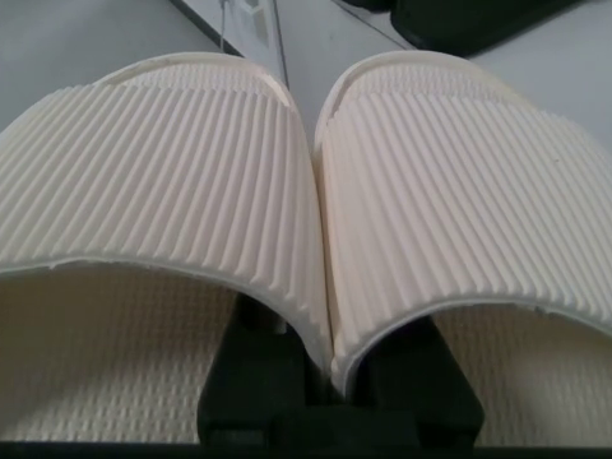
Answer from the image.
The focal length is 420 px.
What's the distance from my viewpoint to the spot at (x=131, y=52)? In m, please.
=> 1.533 metres
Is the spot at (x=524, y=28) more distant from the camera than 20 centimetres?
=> Yes
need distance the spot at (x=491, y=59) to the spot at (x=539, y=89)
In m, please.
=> 0.043 metres
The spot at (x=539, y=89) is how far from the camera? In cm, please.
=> 28.9 centimetres
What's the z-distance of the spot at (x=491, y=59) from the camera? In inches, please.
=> 12.2 inches
